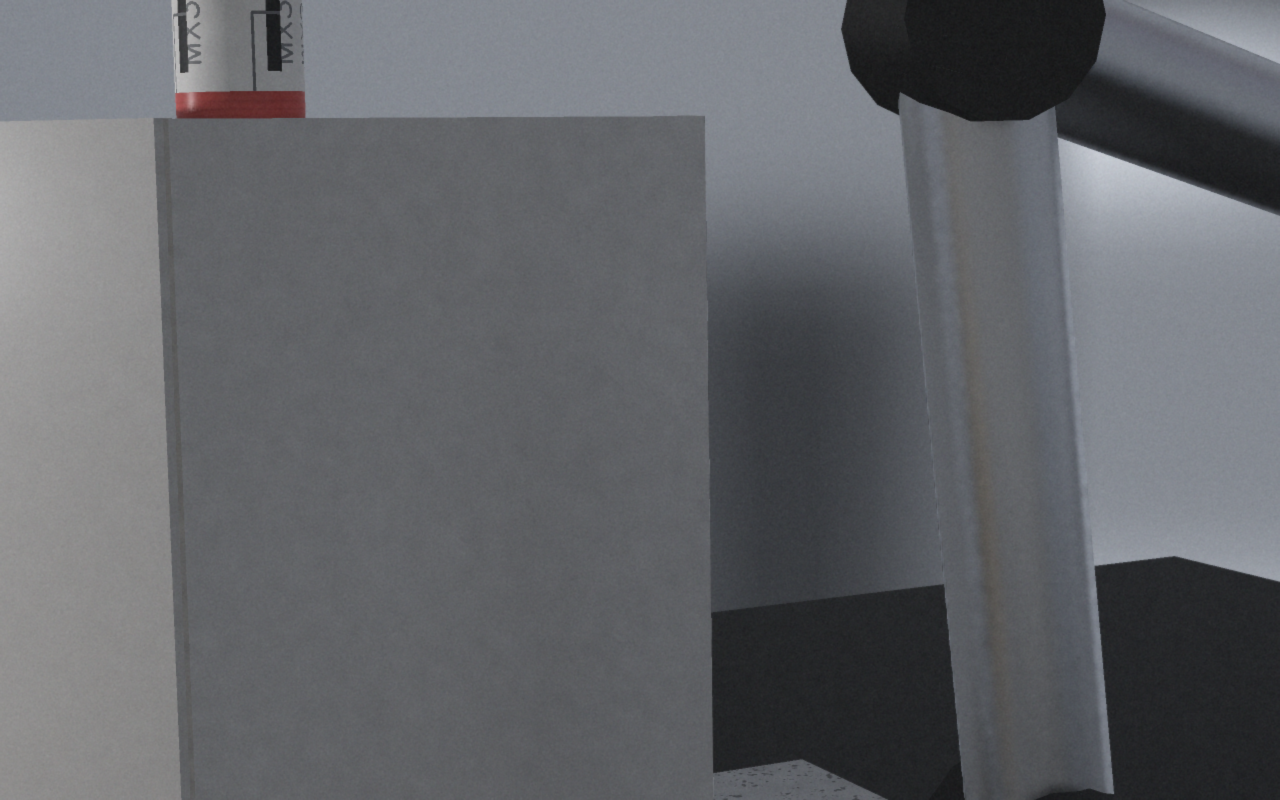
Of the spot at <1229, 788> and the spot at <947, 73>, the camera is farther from the spot at <1229, 788>.
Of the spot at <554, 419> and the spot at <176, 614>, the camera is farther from the spot at <554, 419>.
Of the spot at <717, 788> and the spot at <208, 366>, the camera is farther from the spot at <717, 788>.
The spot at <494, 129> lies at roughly 130 centimeters from the camera.
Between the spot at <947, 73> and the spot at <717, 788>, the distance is 88 centimeters.
